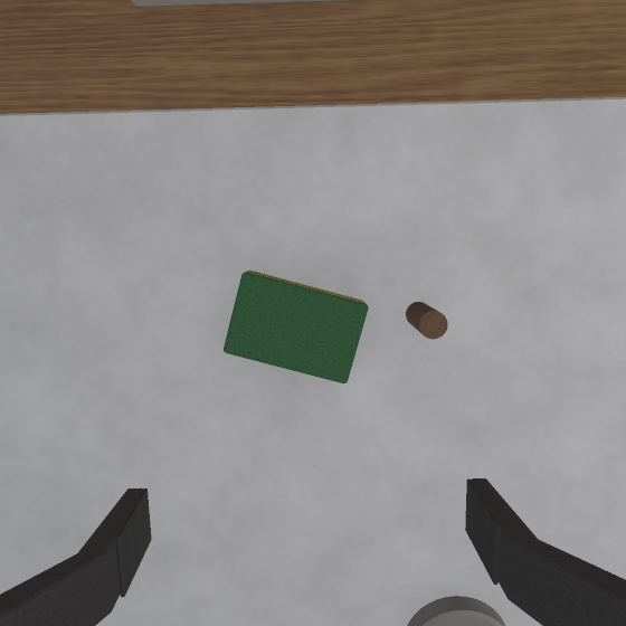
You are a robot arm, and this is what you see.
[request] Depth difference? point <395, 491> vs. the cylinder at <426, 320>.
Options: 0.072 metres | 0.035 metres
[reply] 0.072 metres
[request] What's the as-the-crow-flies distance from the sponge at <295, 326> to point <163, 44>?
Options: 0.481 metres | 0.265 metres | 0.875 metres
[reply] 0.875 metres
[request] Check the photo: how much farther is point <163, 44> than the sponge at <295, 326>?
Options: 0.154 metres | 0.315 metres | 1.308 metres | 0.642 metres
[reply] 0.642 metres
[request] the depth at point <281, 598>?
Options: 0.773 metres | 0.440 metres
[reply] 0.440 metres
[request] Depth to point <261, 437>, please.
Options: 0.289 metres | 0.613 metres | 0.421 metres
[reply] 0.421 metres
[request] For the log: distance between the cylinder at <426, 320> and point <261, 437>?
Options: 0.164 metres | 0.090 metres | 0.546 metres | 0.299 metres
[reply] 0.164 metres
[request] Guess how far point <179, 9> is from the lens.
Options: 1.015 metres | 1.978 metres
[reply] 1.015 metres
[request] Work out how far point <471, 607> is from point <179, 9>.
Options: 2.291 metres | 0.505 metres | 1.075 metres | 4.880 metres
[reply] 1.075 metres
